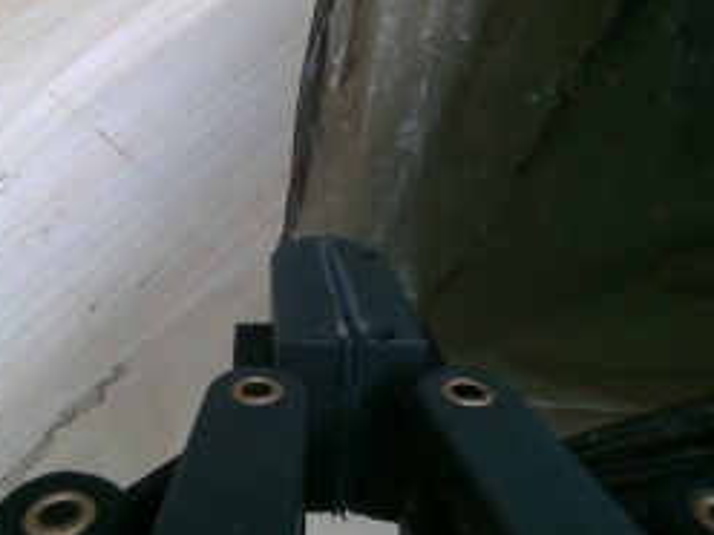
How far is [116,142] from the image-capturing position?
23.1cm

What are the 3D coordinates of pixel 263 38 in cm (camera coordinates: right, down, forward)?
(-4.2, -10.2, 27.2)

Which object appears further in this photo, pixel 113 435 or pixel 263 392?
pixel 113 435

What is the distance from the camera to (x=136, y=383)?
0.664ft

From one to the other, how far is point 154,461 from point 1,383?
55 mm

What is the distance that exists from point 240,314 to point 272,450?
0.534 feet

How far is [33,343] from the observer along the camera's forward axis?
0.640 feet

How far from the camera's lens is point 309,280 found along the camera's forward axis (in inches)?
4.09

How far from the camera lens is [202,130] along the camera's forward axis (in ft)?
0.81

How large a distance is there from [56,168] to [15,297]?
52 millimetres

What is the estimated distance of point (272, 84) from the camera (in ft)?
0.87

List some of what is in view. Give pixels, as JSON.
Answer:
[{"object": "bag", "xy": [594, 119]}]

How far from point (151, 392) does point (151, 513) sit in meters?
0.15

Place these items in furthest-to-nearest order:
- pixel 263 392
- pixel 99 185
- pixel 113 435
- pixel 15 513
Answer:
pixel 99 185 > pixel 113 435 > pixel 263 392 > pixel 15 513

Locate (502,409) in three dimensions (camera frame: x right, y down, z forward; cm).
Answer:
(1.6, 1.6, 7.3)

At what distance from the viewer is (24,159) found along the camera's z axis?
8.49 inches

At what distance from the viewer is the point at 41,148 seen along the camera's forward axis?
219 mm

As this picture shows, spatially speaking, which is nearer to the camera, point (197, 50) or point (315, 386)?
point (315, 386)
